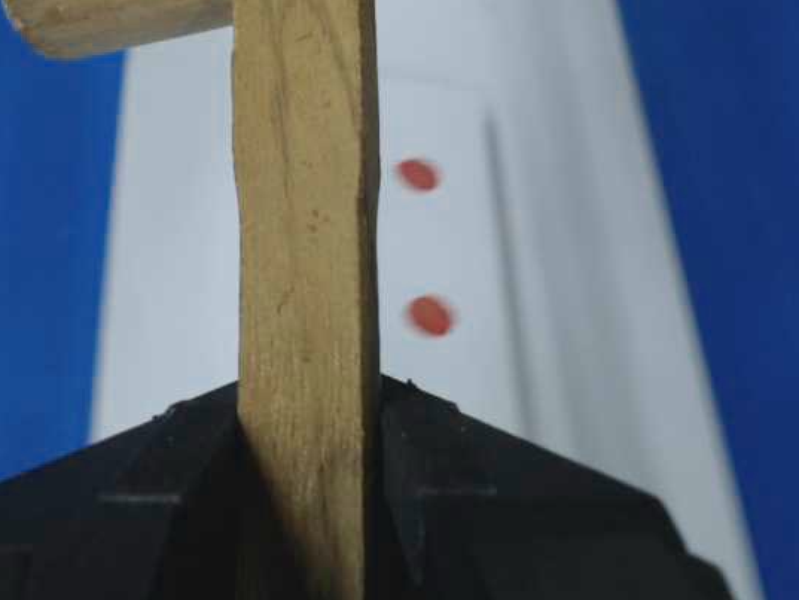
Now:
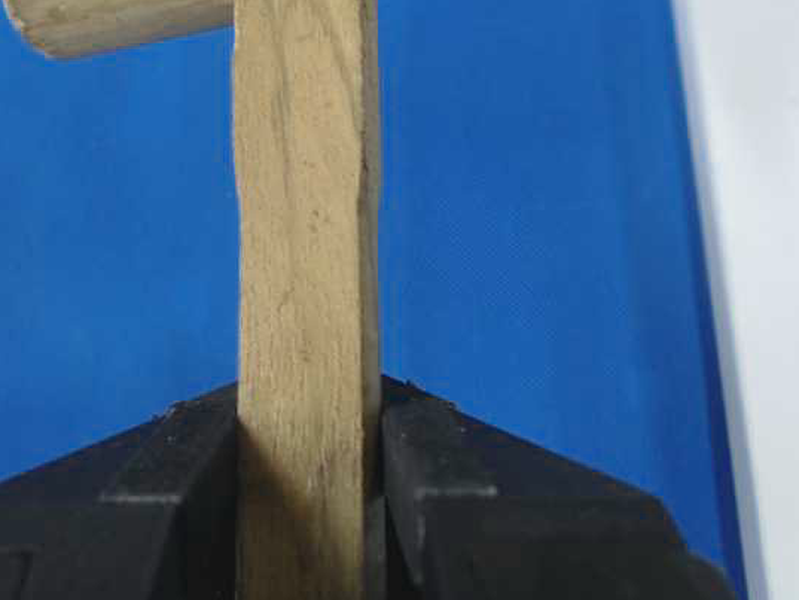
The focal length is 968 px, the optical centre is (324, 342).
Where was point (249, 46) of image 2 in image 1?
moved
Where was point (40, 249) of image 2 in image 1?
out of view
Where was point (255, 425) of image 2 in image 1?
moved
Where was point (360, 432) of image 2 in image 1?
moved
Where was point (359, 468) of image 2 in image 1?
moved
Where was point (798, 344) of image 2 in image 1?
[170, 365]
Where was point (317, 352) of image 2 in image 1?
moved
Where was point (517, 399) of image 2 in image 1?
out of view
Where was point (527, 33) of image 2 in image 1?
[9, 93]
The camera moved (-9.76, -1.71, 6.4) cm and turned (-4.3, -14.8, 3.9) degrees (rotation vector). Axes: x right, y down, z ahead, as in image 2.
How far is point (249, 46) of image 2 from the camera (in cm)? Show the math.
Same point in image 1: it moved, so can't triangulate
Depth ≈ 13.4 cm
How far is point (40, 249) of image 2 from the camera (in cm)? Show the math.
Same point in image 1: out of view, so can't triangulate
Depth ≈ 30.4 cm
